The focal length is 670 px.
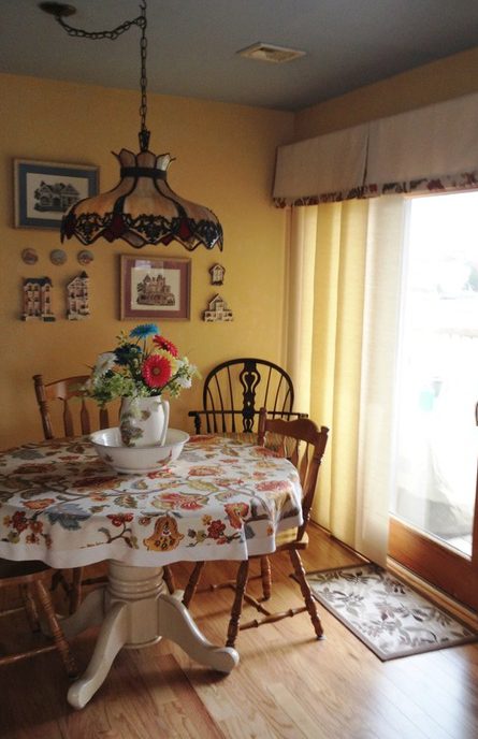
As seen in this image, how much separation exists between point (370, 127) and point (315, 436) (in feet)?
5.32

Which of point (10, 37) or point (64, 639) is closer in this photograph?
point (64, 639)

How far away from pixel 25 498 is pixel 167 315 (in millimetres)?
1959

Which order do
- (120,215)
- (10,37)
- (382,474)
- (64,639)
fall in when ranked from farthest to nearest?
(382,474), (10,37), (64,639), (120,215)

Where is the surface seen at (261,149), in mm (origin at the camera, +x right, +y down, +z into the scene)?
(140, -1359, 4137)

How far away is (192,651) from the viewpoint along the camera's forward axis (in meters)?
2.51

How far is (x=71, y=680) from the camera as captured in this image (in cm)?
245

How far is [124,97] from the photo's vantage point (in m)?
3.72

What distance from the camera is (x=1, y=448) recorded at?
367cm

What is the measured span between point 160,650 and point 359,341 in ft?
6.11

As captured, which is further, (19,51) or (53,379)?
(53,379)

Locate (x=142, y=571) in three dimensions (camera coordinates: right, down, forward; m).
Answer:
(-0.37, 0.77, 2.55)

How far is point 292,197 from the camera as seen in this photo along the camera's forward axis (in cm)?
399

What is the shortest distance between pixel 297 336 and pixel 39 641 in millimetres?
2296

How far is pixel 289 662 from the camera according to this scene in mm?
2621

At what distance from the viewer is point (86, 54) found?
3.12 metres

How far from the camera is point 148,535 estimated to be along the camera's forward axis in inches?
81.8

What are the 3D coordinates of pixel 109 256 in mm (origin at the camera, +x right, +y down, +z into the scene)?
(-736, -642, 3785)

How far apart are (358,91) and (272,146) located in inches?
28.0

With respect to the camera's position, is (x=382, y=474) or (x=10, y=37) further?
(x=382, y=474)

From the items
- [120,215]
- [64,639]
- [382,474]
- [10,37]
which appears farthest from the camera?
[382,474]

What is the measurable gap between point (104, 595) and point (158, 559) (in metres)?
0.65

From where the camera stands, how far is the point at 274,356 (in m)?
4.34
